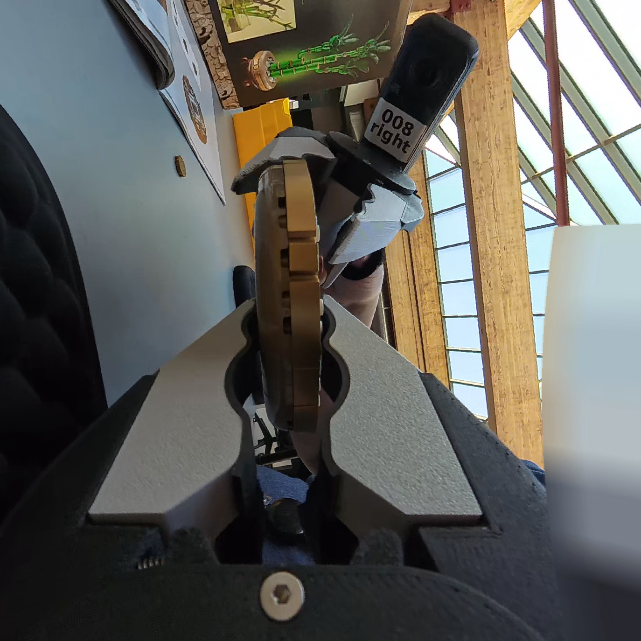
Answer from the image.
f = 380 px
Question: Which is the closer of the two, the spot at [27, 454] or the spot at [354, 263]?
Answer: the spot at [27, 454]

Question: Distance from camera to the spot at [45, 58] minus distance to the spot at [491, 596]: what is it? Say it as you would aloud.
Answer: nine centimetres

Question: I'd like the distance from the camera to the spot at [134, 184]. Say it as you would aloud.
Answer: twenty centimetres

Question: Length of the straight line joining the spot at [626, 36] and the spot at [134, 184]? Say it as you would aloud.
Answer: six hundred forty-one centimetres

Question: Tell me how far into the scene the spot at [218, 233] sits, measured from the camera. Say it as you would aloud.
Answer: forty-one centimetres

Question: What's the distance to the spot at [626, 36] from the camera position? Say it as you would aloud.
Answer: four hundred sixty-four centimetres

